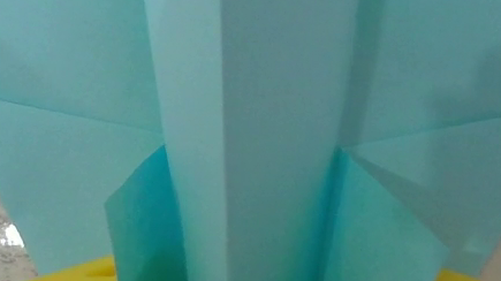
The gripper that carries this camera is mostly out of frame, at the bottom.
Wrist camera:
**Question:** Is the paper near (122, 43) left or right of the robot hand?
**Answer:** Left

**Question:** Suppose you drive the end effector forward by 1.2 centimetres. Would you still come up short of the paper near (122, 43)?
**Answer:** Yes

